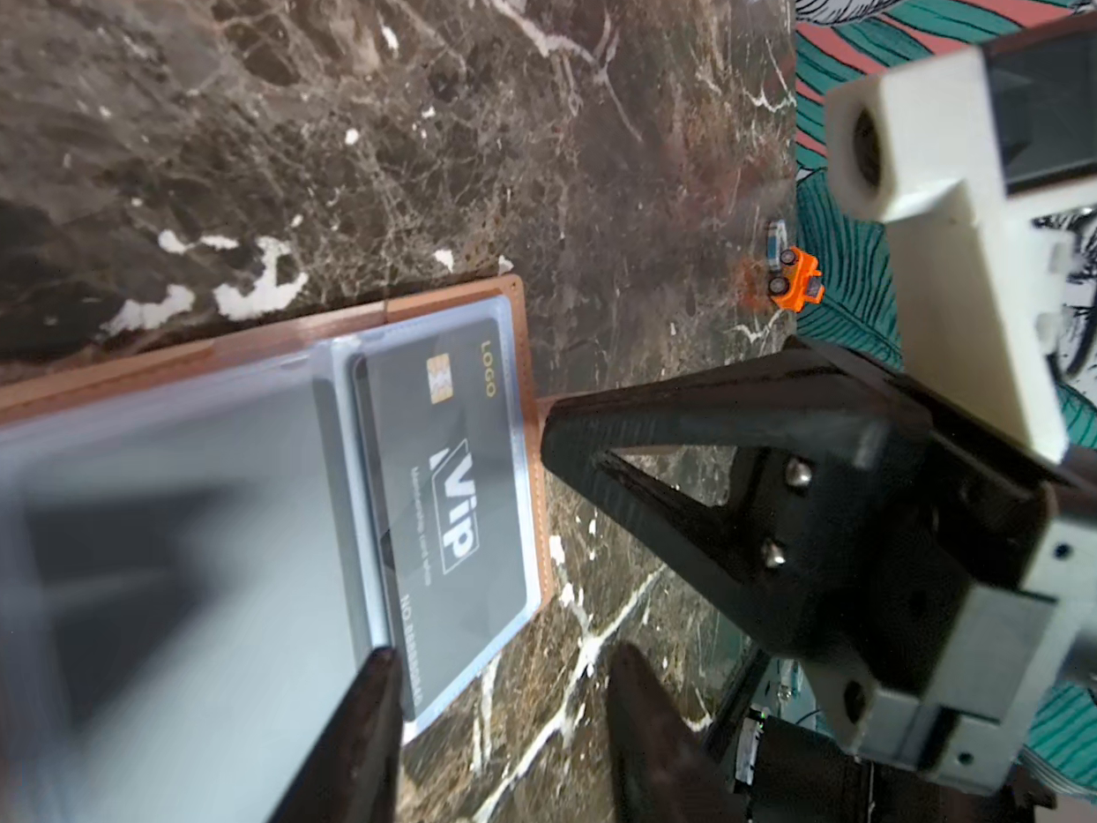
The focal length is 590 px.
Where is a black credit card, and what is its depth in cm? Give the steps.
Location: (436, 427)
Opposite edges: (424, 339), (473, 662)
Size in the image = √((473 − 424)² + (662 − 339)²) = 327 px
Physical size ≈ 8.7 cm
Distance = focal length × physical size ÷ size in the image = 590 × 8.7 ÷ 327 = 15.7 cm
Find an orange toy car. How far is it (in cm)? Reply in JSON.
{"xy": [794, 287], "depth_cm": 46.6}
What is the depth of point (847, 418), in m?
0.135
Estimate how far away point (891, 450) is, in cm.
13.4
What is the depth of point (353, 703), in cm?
8.0
